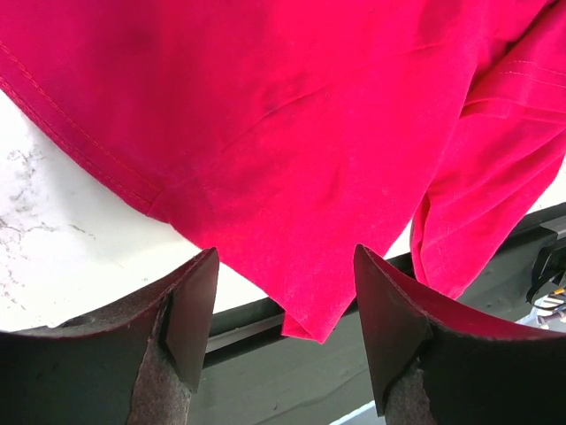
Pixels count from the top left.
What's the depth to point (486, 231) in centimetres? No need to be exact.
26
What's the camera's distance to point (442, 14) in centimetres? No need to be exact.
16
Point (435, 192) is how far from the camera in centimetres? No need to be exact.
22
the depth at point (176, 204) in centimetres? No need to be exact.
15
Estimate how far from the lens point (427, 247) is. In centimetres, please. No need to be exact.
25
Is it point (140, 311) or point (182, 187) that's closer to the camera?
point (140, 311)
